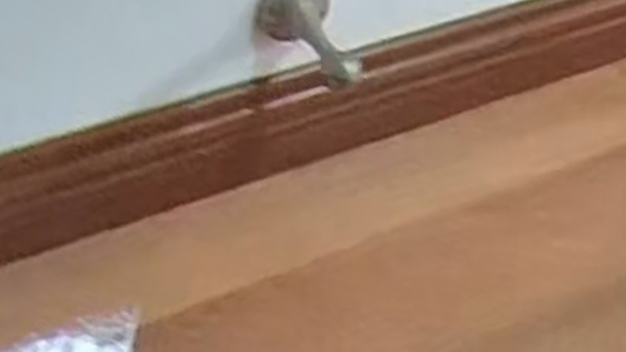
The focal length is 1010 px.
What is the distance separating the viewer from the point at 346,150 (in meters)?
0.72

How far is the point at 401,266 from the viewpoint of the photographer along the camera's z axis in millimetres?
657

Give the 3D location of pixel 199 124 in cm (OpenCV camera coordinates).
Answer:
(-7.4, -3.4, 67.0)

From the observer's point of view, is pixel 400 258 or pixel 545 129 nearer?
pixel 400 258

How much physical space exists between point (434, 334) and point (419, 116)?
18.6cm

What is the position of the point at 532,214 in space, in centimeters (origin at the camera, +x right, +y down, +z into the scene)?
(15.1, 2.7, 69.5)

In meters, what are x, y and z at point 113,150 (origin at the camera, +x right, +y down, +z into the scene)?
(-0.123, -0.016, 0.634)

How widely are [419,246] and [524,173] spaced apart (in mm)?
105

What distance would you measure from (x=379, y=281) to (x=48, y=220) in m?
0.21

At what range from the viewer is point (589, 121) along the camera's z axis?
29.59 inches

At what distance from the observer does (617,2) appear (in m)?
0.76

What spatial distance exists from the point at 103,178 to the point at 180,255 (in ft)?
0.23

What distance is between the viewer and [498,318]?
2.102ft

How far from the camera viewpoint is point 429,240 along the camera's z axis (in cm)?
67.3

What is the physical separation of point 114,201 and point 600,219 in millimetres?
330

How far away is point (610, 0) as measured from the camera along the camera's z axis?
2.491 ft

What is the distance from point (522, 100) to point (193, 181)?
0.842ft

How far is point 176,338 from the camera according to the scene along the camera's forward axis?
2.032 feet

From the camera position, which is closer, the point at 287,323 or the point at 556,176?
the point at 287,323

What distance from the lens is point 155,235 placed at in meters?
0.68
